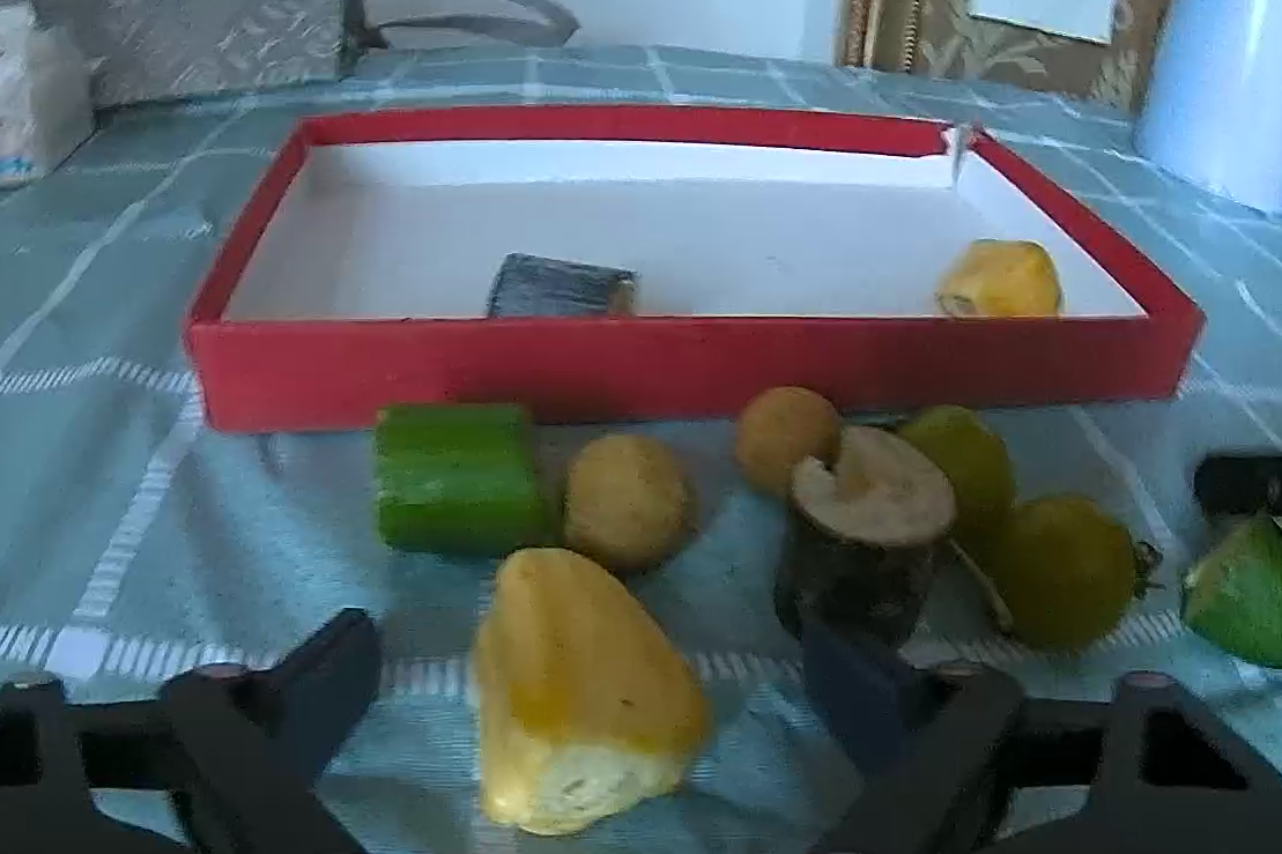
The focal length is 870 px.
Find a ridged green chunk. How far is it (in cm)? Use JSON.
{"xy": [459, 492], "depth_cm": 16.9}
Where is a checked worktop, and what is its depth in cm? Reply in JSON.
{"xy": [23, 459], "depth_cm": 20.4}
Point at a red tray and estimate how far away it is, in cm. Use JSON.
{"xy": [693, 364], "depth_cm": 22.0}
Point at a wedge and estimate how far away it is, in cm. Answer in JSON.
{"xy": [583, 691], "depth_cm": 12.6}
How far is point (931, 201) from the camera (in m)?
0.379
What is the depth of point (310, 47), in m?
0.492
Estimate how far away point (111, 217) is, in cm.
34.1
